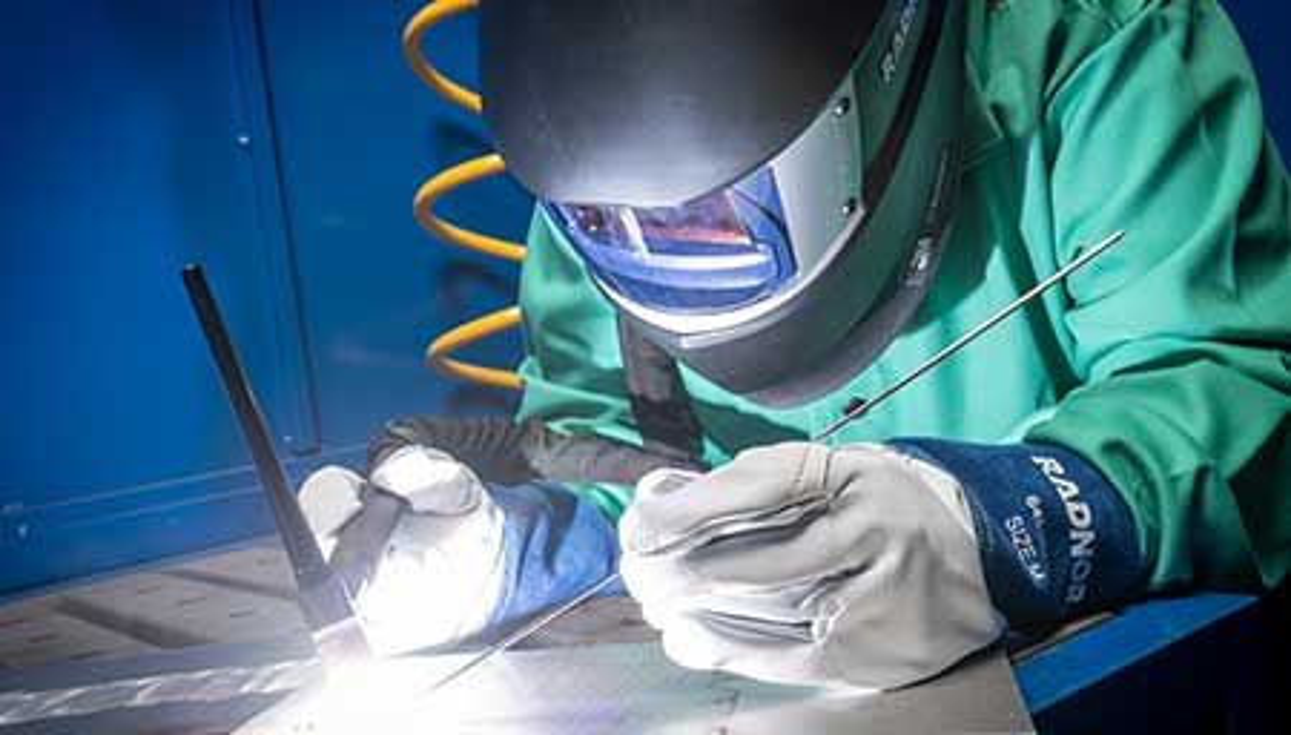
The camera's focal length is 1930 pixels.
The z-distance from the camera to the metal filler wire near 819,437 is 93.9 centimeters.
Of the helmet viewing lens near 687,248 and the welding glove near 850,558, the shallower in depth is the welding glove.
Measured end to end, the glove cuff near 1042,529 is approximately 12.8 centimeters.
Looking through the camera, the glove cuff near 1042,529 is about 88.7 centimeters away.
